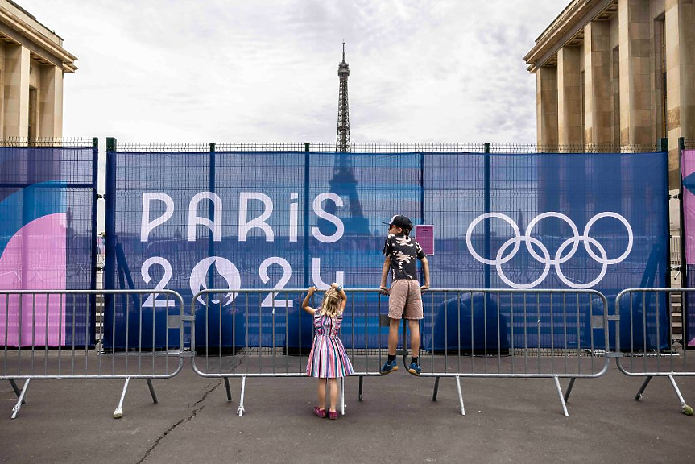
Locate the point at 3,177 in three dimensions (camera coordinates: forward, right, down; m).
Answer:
(8.39, -5.28, -0.83)

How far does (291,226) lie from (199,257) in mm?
1462

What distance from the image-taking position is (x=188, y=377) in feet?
22.8

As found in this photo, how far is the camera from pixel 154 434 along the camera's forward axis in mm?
4812

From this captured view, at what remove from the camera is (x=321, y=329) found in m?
5.27

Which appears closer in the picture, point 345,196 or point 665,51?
point 345,196

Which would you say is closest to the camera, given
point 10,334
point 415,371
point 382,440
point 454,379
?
point 382,440

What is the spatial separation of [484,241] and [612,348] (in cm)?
258

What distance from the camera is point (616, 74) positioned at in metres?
31.9

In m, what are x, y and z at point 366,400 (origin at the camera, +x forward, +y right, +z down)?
(5.90, 0.20, 1.82)

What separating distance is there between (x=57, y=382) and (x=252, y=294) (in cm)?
275

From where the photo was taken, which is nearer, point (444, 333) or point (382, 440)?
point (382, 440)

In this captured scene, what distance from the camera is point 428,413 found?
5.43 m

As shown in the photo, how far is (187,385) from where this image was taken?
653 cm

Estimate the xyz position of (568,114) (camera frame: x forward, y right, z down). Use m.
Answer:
(36.31, 14.66, -7.78)

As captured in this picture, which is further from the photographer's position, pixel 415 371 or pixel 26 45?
pixel 26 45

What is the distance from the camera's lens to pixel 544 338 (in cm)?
832

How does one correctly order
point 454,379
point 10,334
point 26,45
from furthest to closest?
point 26,45
point 10,334
point 454,379

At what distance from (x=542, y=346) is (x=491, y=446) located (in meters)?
4.18

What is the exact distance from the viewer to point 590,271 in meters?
8.28

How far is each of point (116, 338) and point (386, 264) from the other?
450 cm

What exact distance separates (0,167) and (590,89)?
31.9 m

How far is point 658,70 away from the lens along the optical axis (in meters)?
27.8
